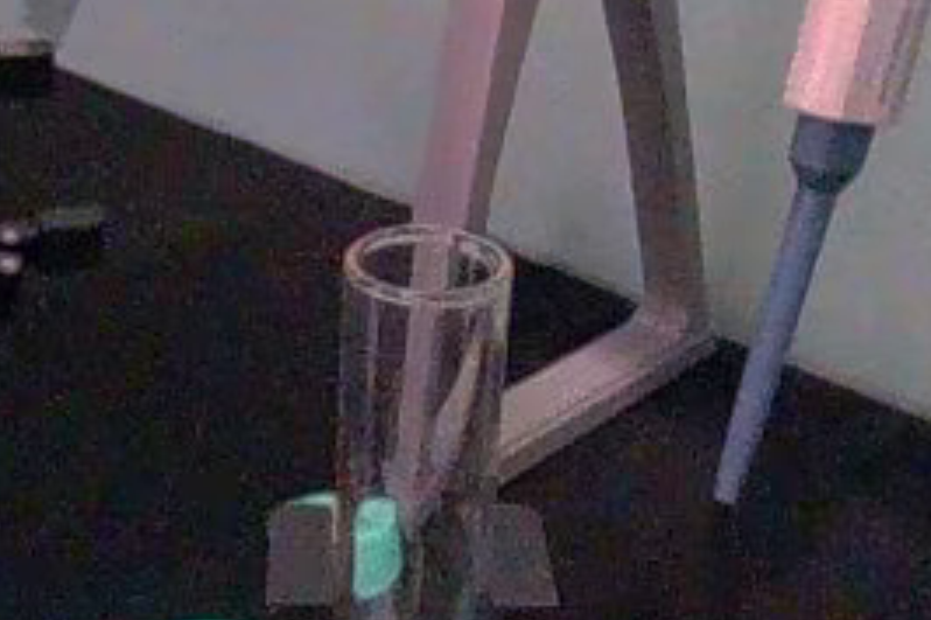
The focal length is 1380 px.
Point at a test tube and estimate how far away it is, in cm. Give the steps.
Position in the image: (432, 299)
Opposite edges: (336, 521), (486, 528)
Size in pixels = √((486 - 336)² + (528 - 521)²) = 150 px
True size ≈ 1.5 cm
Depth = focal length · true size / size in pixels = 1380 · 1.5 / 150 = 13.8 cm
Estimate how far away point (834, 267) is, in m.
0.502
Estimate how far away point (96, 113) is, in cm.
81.2
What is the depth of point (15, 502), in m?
0.452
